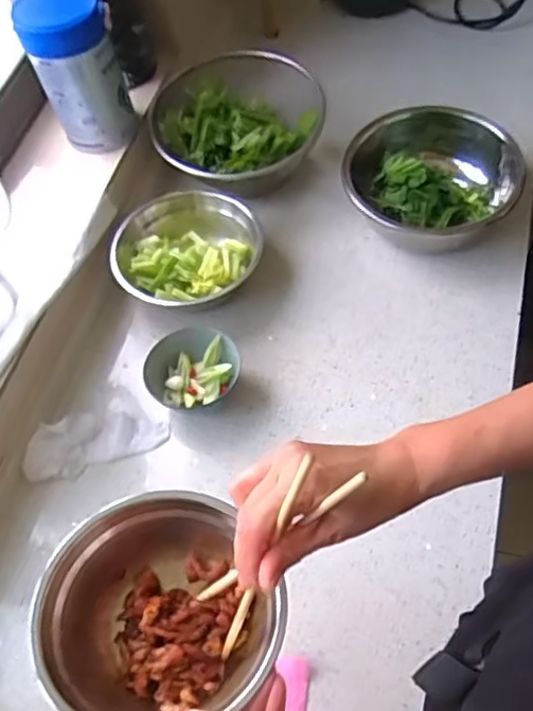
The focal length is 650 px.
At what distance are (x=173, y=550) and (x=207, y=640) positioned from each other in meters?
0.078

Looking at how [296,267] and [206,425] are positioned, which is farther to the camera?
[296,267]

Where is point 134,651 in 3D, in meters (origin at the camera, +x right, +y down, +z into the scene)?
(-0.094, 0.216, 0.460)

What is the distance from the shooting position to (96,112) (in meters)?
0.922

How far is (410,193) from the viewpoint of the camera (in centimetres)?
88.4

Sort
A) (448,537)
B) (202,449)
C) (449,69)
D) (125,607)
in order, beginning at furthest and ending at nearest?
(449,69) > (202,449) > (448,537) > (125,607)

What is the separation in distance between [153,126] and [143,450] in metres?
0.480

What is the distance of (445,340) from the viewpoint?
0.834 m

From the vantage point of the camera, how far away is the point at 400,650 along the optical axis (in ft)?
2.000

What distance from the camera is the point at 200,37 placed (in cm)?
139.9

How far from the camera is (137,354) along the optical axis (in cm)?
85.4

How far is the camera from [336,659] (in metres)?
0.611

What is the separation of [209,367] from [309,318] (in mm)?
166

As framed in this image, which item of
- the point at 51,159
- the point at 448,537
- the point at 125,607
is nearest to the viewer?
the point at 125,607

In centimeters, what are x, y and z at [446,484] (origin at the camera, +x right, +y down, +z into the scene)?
(11.6, 8.4, 39.7)

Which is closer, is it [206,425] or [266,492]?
[266,492]

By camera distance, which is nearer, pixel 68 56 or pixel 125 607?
pixel 125 607

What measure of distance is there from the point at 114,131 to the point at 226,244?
213 mm

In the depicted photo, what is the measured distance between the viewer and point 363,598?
63.9 centimetres

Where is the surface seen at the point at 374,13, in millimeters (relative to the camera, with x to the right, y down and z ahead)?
(214, -631, 1298)

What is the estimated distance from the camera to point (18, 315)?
2.672ft

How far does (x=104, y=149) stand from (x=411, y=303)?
18.37 inches

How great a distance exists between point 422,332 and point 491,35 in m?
0.704
